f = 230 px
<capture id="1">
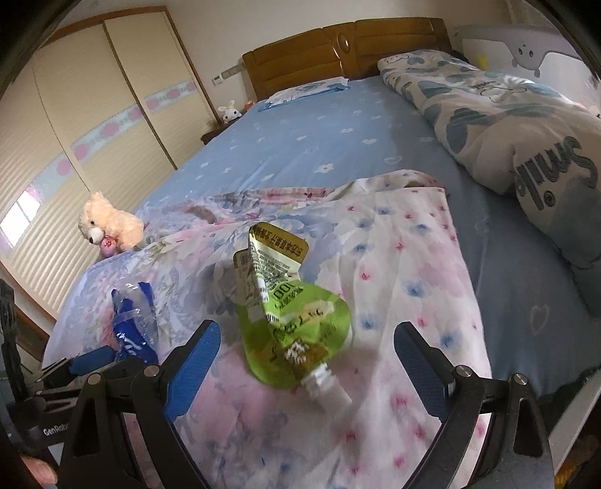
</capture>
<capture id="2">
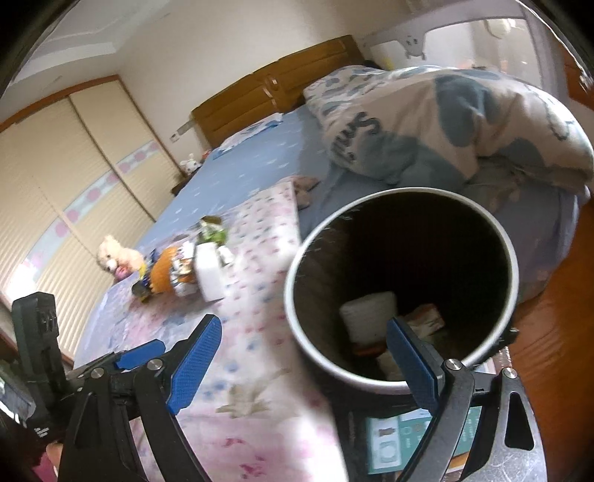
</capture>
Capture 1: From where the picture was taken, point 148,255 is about 306 millimetres away.
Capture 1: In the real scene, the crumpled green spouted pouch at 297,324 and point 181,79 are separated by 2542 millimetres, point to point.
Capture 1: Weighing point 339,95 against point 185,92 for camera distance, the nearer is point 339,95.
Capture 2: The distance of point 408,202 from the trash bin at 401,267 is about 83 millimetres.
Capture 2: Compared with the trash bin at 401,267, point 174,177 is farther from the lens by 2033 millimetres.
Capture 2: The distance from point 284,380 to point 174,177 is 2796 millimetres.
